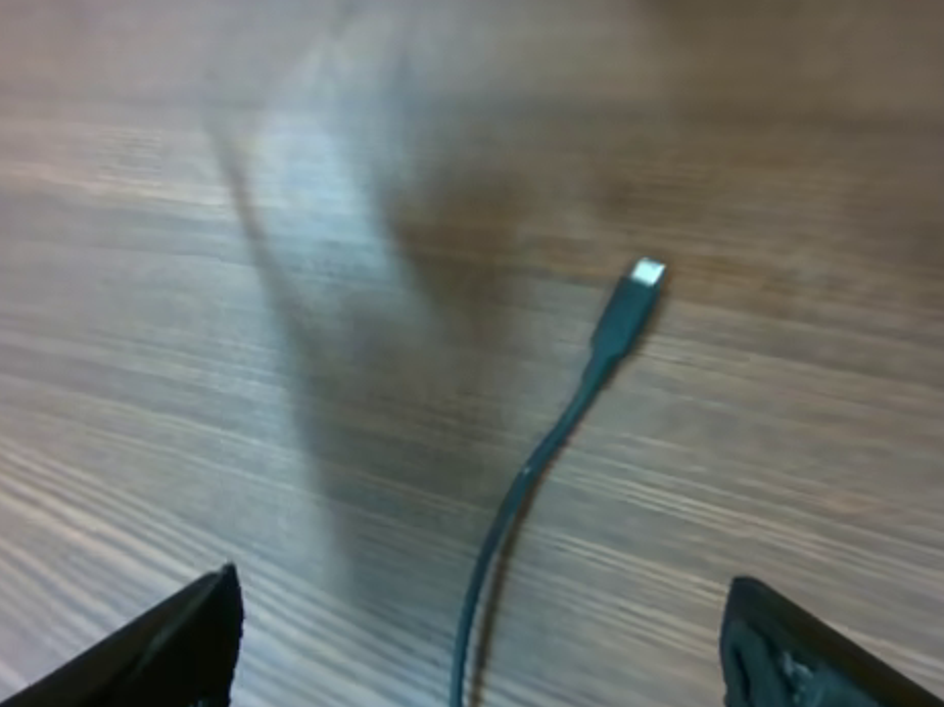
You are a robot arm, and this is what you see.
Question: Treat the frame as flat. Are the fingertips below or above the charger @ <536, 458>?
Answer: below

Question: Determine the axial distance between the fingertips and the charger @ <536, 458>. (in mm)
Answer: 103

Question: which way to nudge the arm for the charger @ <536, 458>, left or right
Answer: right

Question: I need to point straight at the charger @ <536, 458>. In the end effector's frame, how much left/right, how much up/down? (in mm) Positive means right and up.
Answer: (16, -41)

